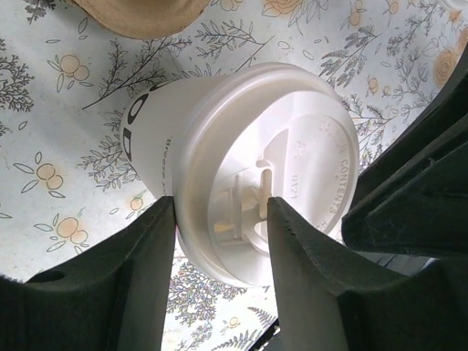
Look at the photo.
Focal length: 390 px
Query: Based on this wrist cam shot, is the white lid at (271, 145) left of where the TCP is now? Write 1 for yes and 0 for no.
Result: 0
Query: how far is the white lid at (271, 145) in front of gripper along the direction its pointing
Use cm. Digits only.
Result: 0.9
